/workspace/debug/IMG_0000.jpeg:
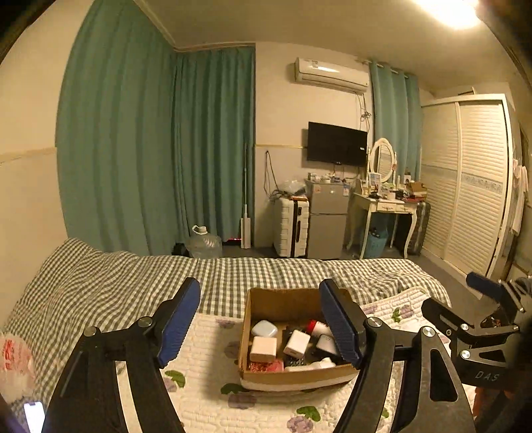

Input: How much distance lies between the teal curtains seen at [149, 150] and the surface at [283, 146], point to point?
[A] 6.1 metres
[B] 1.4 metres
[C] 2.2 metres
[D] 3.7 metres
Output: B
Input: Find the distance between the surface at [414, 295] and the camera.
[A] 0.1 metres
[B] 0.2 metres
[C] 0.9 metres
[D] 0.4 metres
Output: D
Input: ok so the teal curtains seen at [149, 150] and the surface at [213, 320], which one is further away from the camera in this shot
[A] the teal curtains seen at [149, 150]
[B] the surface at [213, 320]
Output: A
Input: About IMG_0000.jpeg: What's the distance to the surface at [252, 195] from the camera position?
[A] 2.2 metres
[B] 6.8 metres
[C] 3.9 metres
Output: A
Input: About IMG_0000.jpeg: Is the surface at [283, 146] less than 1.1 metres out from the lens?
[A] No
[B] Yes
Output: A
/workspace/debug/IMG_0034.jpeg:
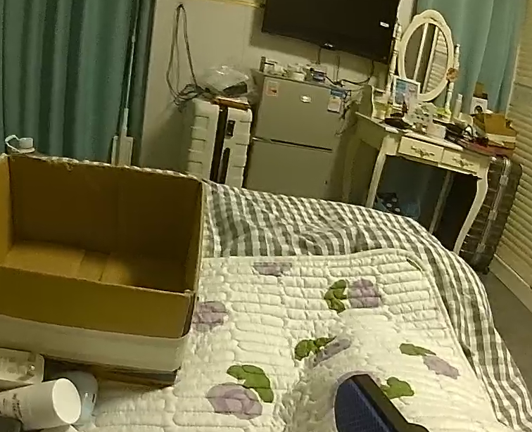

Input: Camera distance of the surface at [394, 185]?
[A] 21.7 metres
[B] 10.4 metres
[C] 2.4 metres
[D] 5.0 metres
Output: C
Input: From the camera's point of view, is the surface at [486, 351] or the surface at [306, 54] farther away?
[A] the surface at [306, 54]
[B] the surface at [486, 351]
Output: A
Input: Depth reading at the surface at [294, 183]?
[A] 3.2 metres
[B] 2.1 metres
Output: B
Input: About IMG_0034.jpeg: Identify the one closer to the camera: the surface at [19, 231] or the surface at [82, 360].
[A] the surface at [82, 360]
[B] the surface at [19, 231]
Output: A
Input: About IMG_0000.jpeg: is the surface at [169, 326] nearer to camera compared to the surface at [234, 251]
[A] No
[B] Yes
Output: B
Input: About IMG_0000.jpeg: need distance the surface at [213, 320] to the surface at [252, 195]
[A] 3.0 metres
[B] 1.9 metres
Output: B
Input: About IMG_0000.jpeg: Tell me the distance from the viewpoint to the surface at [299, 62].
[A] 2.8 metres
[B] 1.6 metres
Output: B
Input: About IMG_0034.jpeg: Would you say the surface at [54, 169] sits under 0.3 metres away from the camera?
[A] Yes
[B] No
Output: B
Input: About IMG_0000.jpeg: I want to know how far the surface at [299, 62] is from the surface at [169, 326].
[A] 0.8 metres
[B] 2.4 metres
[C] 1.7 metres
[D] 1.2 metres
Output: B
